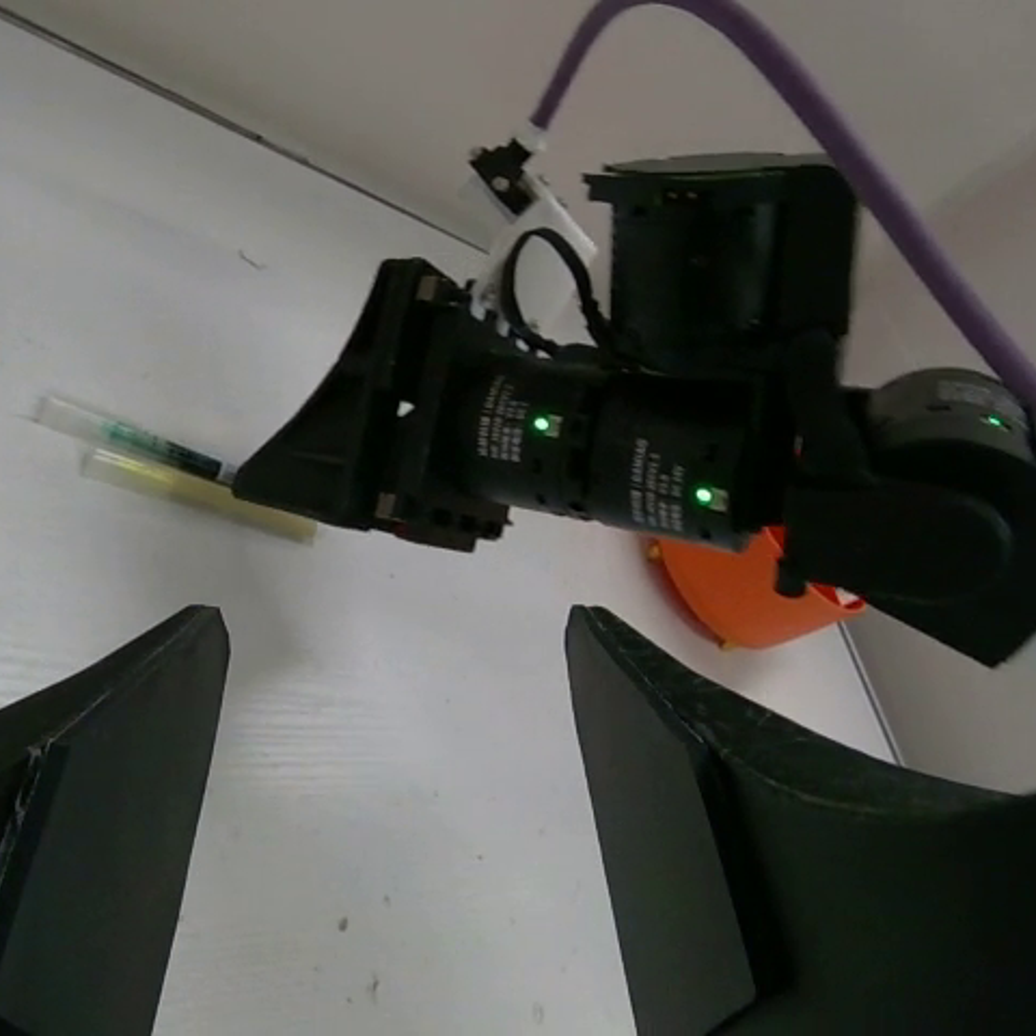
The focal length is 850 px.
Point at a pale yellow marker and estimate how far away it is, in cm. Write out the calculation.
Position in the image: (115, 469)
Edge pixels: (86, 459), (316, 529)
Size in the image = √((316 − 86)² + (529 − 459)²) = 240 px
Physical size ≈ 11.6 cm
Distance from the camera = focal length × physical size / size in the image = 850 × 11.6 / 240 = 41.1 cm
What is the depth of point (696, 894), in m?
0.082
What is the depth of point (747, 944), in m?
0.069
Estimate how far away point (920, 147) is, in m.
0.710
